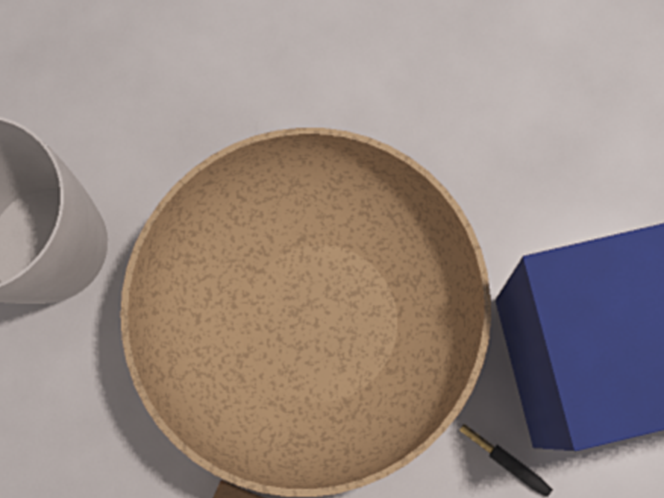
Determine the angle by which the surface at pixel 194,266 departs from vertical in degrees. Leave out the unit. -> 38
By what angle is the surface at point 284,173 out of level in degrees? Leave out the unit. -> 62
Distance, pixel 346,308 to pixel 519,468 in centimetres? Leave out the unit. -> 10.9
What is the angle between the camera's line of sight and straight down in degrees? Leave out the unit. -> 12
